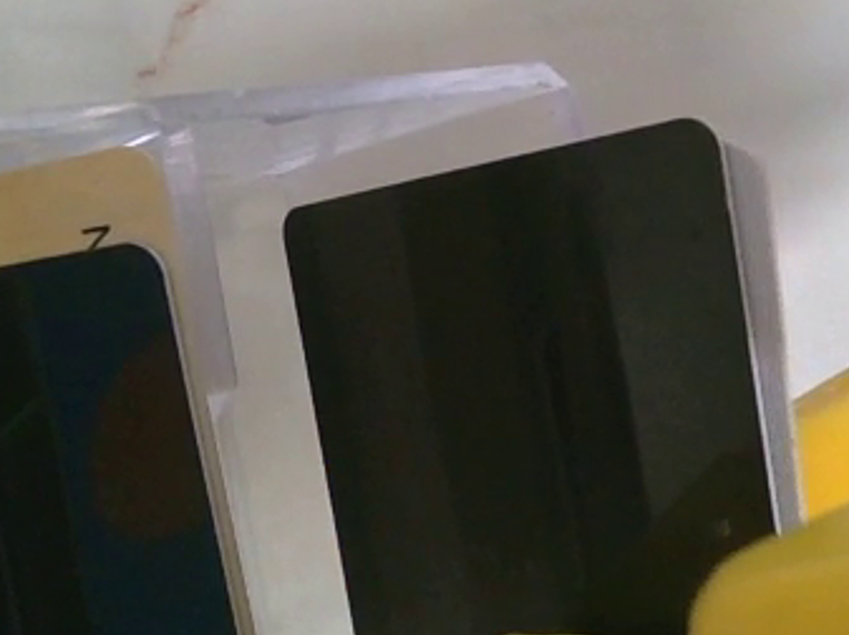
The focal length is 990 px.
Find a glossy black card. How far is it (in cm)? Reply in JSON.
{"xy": [530, 341], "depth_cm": 9.1}
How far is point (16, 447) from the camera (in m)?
0.110
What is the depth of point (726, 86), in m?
0.184
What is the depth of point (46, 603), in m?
0.112
